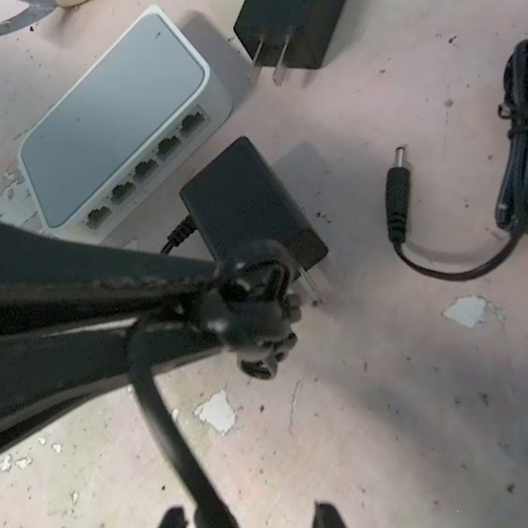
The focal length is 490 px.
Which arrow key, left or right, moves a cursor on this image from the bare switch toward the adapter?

Right.

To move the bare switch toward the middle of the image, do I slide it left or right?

Right.

